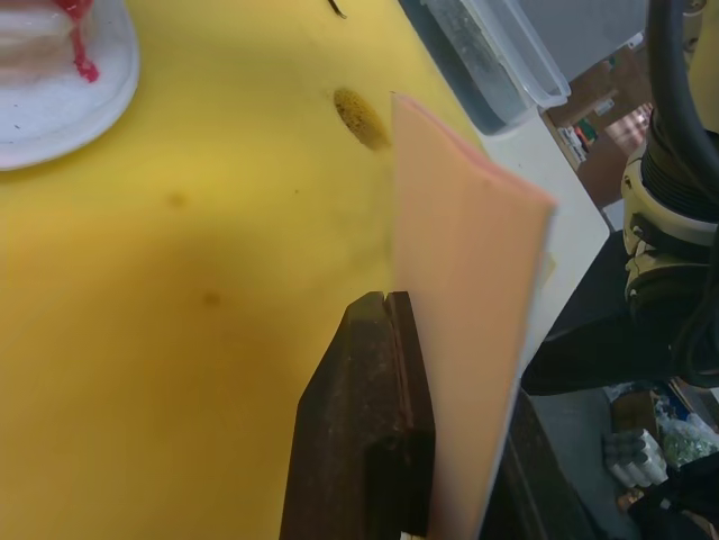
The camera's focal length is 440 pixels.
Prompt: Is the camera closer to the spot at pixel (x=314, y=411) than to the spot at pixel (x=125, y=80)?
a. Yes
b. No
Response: a

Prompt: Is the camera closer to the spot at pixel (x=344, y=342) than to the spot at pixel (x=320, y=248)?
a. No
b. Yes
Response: b

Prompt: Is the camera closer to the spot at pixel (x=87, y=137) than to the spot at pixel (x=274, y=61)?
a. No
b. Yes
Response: b

